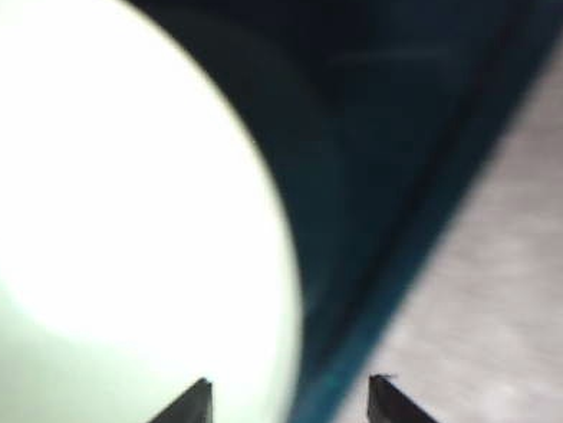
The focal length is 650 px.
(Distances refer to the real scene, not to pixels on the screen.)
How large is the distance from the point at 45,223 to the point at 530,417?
0.143 m

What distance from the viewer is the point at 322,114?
0.165 m

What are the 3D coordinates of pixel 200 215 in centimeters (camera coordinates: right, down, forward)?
(-2.1, 0.1, 17.0)

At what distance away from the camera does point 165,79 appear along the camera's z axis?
11.8 cm

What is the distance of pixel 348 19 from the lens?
6.31 inches

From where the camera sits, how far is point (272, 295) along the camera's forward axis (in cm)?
12.7

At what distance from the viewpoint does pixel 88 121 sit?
166mm

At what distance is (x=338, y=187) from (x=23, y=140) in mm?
81

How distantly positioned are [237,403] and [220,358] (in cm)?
2.7

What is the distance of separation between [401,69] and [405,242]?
44mm

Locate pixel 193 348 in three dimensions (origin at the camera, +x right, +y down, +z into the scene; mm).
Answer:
(-24, 38, 177)

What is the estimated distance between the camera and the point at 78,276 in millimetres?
181

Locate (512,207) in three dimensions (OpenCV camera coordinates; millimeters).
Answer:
(59, -1, 166)

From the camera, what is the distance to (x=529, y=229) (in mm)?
166

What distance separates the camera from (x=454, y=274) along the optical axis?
0.171 m

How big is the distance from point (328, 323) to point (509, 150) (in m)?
0.064

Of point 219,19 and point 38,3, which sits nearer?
point 38,3

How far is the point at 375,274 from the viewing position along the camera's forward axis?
0.171m

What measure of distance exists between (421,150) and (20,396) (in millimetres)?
128

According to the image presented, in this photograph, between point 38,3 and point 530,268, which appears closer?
point 38,3

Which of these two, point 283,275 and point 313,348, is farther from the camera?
point 313,348
